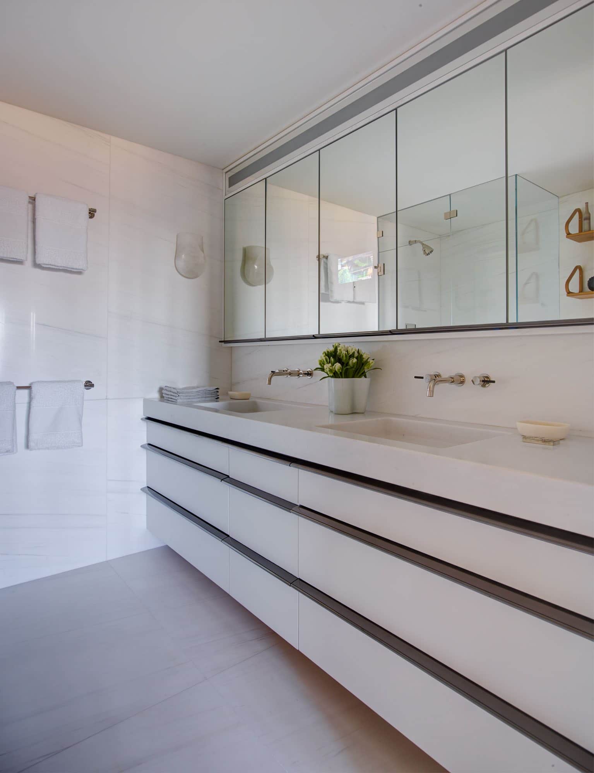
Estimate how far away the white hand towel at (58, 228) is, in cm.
223.8
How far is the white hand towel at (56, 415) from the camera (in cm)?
223.2
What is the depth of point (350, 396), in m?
1.931
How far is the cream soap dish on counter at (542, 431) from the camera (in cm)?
127.9
